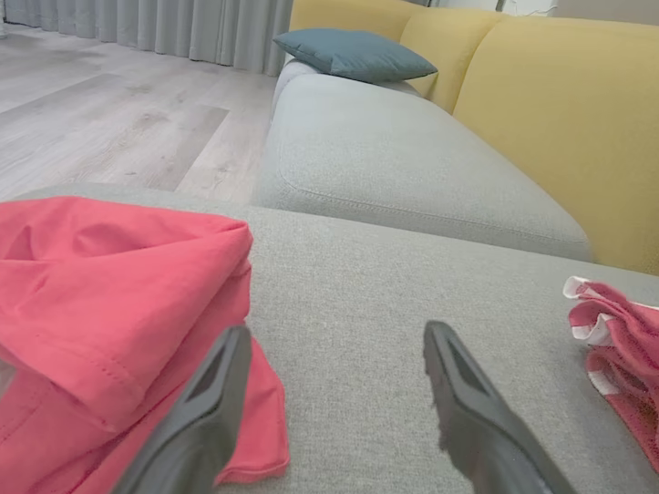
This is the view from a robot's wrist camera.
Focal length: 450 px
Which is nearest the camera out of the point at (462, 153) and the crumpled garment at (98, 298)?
The crumpled garment at (98, 298).
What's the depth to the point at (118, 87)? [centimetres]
230 centimetres.
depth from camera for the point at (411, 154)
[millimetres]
805 millimetres.
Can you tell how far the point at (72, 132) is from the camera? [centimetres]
161 centimetres.
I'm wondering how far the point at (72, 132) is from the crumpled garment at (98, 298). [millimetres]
1703 millimetres.
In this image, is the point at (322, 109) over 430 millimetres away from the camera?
Yes.
